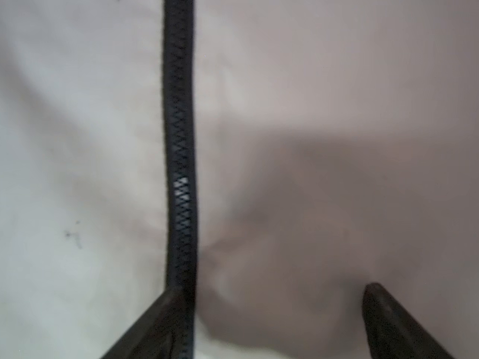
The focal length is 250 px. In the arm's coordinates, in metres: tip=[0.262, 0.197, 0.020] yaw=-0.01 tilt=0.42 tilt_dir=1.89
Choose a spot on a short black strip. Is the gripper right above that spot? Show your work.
Short black strip: at (177, 89)
Going straight down, the gripper lands at: (272, 300)
Gap right in the picture: about -0.035 m
Gap up in the picture: about 0.077 m
Picture right, in the arm's axes = (cos(yaw), sin(yaw)) = (cos(-0.01), sin(-0.01)) = (1.000, -0.010)
Picture up, in the arm's axes = (-sin(yaw), cos(yaw)) = (0.010, 1.000)
Move = gap right * picture right + gap up * picture up = -0.035 * (1.000, -0.010) + 0.077 * (0.010, 1.000) = (-0.034, 0.077) m
New position = tip + move = (0.262, 0.197) + (-0.034, 0.077) = (0.228, 0.274) m
Length of the move = sqrt((-0.034)^2 + 0.077^2) = 0.084 m
Lined up (within 0.02 m)? 0.084 >= 0.02, so no
